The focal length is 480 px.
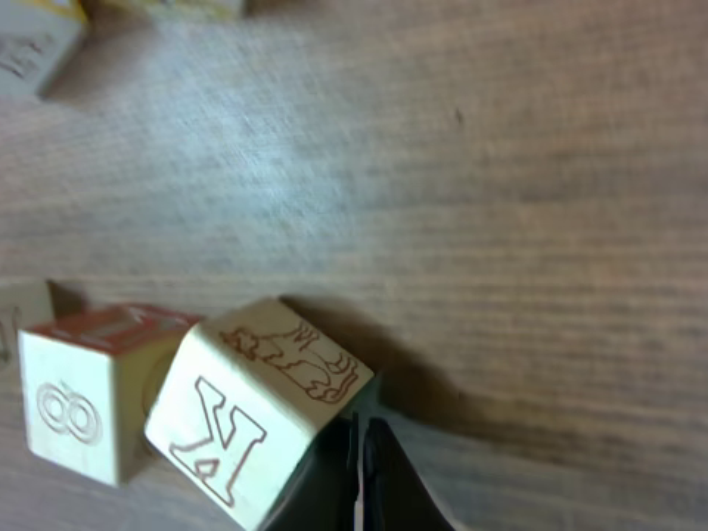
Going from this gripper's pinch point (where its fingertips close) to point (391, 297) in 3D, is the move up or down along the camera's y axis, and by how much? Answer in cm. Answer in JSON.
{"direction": "up", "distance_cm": 2.8}

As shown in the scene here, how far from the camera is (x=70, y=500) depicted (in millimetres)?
158

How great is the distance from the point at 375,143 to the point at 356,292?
0.032 metres

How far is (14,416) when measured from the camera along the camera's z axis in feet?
0.537

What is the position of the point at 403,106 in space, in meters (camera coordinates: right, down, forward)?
(0.010, -0.031, 0.094)

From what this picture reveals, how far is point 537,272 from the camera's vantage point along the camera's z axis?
0.088m

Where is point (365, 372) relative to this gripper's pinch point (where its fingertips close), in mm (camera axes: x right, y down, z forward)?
(1, -12, 5)

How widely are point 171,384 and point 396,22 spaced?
81 mm

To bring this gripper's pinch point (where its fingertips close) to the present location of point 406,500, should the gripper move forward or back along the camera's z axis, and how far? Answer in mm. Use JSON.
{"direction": "back", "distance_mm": 33}

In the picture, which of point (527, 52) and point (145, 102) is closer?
point (527, 52)

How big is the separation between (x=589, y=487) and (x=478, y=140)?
0.228 ft

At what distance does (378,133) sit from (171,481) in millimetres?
113

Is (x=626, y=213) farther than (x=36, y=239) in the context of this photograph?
No

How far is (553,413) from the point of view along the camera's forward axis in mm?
91

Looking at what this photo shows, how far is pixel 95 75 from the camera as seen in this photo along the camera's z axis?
12.5 centimetres

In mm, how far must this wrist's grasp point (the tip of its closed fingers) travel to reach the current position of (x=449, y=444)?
20

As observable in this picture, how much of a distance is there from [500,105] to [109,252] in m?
0.108

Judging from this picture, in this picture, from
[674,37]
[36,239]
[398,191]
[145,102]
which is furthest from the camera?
[36,239]

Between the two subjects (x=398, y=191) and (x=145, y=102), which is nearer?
(x=398, y=191)

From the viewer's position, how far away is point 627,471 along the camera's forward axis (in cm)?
8.8

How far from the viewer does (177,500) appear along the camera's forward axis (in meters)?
0.137

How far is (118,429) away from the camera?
9.9 centimetres

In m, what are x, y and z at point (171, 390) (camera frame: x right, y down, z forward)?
(-0.034, 0.023, 0.089)

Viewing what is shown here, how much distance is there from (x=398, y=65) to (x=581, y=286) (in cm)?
5.4

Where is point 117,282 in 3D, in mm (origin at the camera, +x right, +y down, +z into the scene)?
(-66, 5, 133)

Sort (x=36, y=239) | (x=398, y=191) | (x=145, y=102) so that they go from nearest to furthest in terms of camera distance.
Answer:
1. (x=398, y=191)
2. (x=145, y=102)
3. (x=36, y=239)

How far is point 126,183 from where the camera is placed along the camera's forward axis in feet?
0.415
